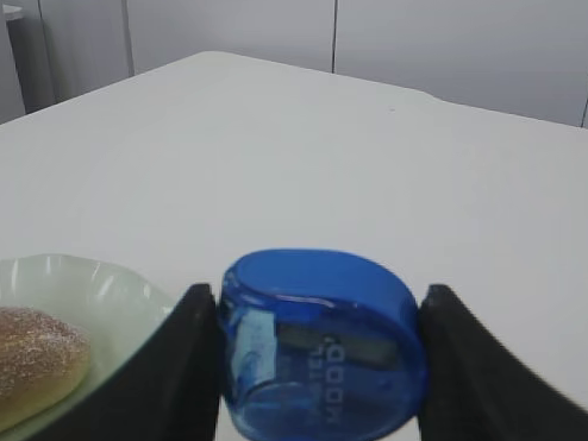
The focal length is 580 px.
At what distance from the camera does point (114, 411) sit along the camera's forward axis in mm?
77

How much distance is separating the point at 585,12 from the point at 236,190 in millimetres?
539

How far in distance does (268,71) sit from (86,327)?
63.3cm

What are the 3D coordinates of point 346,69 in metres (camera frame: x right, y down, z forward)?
(0.090, -0.259, 0.982)

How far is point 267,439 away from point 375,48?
0.894 meters

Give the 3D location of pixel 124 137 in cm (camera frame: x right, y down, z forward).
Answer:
(-20.5, -10.1, 71.4)

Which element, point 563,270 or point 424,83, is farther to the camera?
point 424,83

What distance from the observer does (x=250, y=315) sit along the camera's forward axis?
0.105m

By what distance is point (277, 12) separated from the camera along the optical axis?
0.988 meters

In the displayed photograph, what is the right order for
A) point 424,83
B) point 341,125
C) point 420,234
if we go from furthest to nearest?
point 424,83
point 341,125
point 420,234

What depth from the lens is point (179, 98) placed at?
0.834 metres

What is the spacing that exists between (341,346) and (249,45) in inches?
39.71

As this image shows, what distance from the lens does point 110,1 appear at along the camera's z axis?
118.1 centimetres

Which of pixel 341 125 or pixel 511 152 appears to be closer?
pixel 511 152

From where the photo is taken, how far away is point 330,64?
0.990m

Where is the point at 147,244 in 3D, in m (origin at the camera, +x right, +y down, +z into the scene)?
(-0.128, 0.020, 0.519)

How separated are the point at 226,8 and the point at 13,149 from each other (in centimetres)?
50.1

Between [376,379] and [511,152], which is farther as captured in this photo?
[511,152]

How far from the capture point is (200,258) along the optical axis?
0.500m

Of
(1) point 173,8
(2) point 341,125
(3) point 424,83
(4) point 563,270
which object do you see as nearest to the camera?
(4) point 563,270

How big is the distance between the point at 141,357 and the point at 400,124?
69.9 cm

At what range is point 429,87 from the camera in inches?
36.30

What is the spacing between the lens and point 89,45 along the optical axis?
1.300 meters
